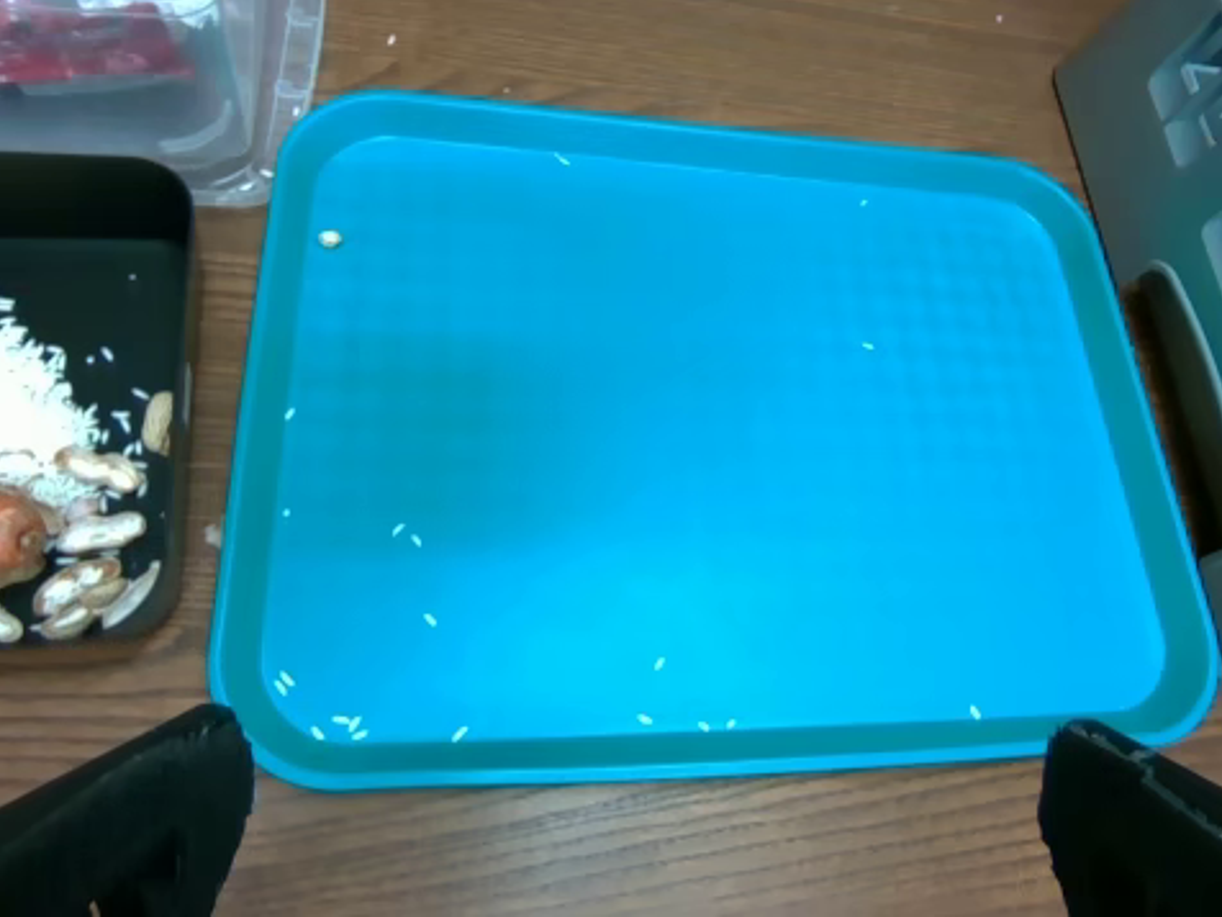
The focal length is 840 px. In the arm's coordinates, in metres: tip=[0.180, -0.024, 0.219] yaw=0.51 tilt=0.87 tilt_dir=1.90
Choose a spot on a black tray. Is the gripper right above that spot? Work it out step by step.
Black tray: pixel (50, 232)
Where the gripper would land: (512, 786)
Offset right in the picture: about -0.200 m
Offset up in the picture: about 0.206 m
Picture right, in the arm's axes = (cos(yaw), sin(yaw)) = (cos(0.51), sin(0.51)) = (0.873, 0.488)
Picture up, in the arm's axes = (-sin(yaw), cos(yaw)) = (-0.488, 0.873)
Move = offset right * picture right + offset up * picture up = -0.200 * (0.873, 0.488) + 0.206 * (-0.488, 0.873) = (-0.275, 0.082) m
New position = tip + move = (0.180, -0.024) + (-0.275, 0.082) = (-0.095, 0.058) m
Distance to move = sqrt((-0.275)^2 + 0.082^2) = 0.287 m
Lined up (within 0.02 m)? 0.287 >= 0.02, so no
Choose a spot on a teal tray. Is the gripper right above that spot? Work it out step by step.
Teal tray: pixel (707, 366)
Where the gripper would land: (512, 786)
Offset right in the picture: about 0.077 m
Offset up in the picture: about 0.180 m
Picture right, in the arm's axes = (cos(yaw), sin(yaw)) = (cos(0.51), sin(0.51)) = (0.873, 0.488)
Picture up, in the arm's axes = (-sin(yaw), cos(yaw)) = (-0.488, 0.873)
Move = offset right * picture right + offset up * picture up = 0.077 * (0.873, 0.488) + 0.180 * (-0.488, 0.873) = (-0.021, 0.195) m
New position = tip + move = (0.180, -0.024) + (-0.021, 0.195) = (0.159, 0.171) m
Distance to move = sqrt((-0.021)^2 + 0.195^2) = 0.196 m
Lined up (within 0.02 m)? 0.196 >= 0.02, so no
